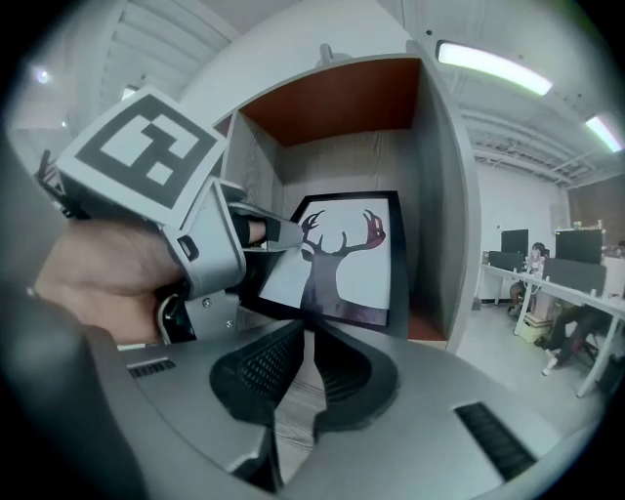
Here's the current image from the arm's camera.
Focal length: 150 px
Please identify which of the point at (267, 226) and the point at (336, 195) is nearest the camera.
[A] the point at (267, 226)
[B] the point at (336, 195)
-> A
Do you think the point at (395, 149) or the point at (274, 182) is closer to the camera?
[A] the point at (395, 149)
[B] the point at (274, 182)
-> A
Which is farther out, the point at (334, 152) or the point at (271, 334)?
[A] the point at (334, 152)
[B] the point at (271, 334)
-> A
how far between the point at (274, 182) and the point at (334, 152)
[A] 7.5 cm
[B] 20.7 cm
[C] 4.5 cm
[D] 12.5 cm
-> D
Distance of the point at (369, 126) from the lens?
[A] 59.1 cm
[B] 11.4 cm
[C] 34.1 cm
[D] 19.7 cm
-> D
How far would I have to move to get from the point at (369, 126) to the point at (271, 334) in a straight line?
[A] 47.3 cm
[B] 30.8 cm
[C] 72.7 cm
[D] 111.7 cm
-> B
